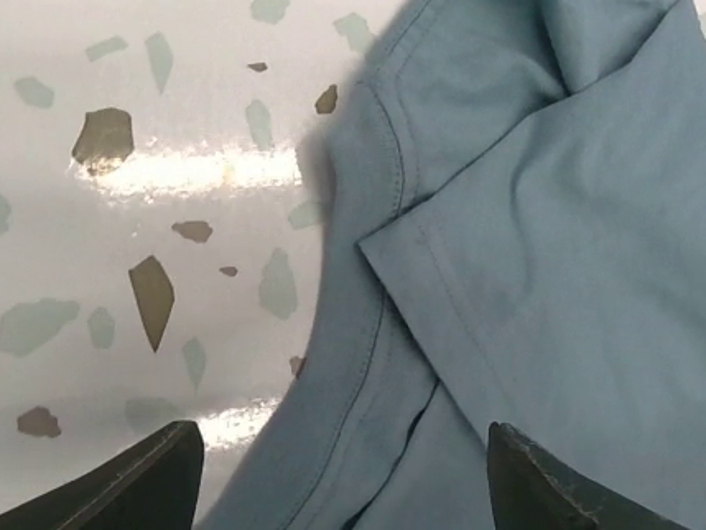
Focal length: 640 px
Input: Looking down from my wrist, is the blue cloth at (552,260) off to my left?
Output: No.
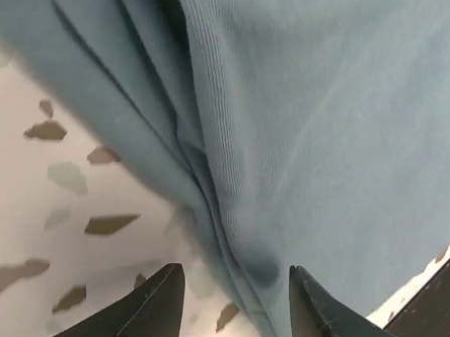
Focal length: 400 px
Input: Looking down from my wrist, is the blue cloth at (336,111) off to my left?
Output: No.
